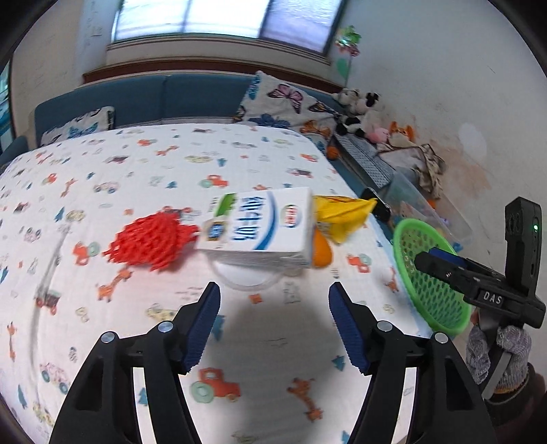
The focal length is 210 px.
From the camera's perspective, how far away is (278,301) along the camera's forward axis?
0.716 ft

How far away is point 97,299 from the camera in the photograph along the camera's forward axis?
0.16 m

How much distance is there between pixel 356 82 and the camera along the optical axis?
120.9cm

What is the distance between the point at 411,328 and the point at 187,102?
131.3cm

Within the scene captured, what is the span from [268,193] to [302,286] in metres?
0.12

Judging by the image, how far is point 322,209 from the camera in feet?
0.68

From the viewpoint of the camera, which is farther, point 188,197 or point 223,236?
point 188,197

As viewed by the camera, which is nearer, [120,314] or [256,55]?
[120,314]

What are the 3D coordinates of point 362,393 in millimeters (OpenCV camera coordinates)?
(96, 172, 161)

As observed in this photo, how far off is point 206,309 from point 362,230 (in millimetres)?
304

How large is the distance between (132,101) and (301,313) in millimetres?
1326

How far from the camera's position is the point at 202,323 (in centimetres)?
8.3

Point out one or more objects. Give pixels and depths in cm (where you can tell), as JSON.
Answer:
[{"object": "red foam mesh sleeve", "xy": [149, 241]}, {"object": "white-and-blue paper milk carton", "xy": [255, 227], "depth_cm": 18.1}, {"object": "clear plastic cup", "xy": [244, 275]}]

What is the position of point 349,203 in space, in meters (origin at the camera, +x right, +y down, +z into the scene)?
(0.084, -0.031, 0.218)

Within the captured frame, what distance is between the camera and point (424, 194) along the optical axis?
0.87 m

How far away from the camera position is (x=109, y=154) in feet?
1.03

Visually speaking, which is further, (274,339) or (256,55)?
(256,55)

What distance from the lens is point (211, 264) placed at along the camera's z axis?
0.744 ft
